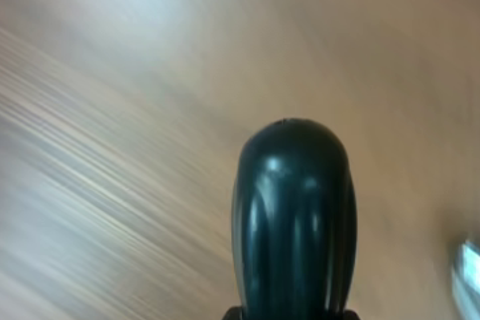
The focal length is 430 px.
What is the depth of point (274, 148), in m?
0.066
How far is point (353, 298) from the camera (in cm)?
19.4
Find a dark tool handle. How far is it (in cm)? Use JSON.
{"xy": [293, 193], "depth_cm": 6.4}
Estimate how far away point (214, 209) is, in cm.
19.6
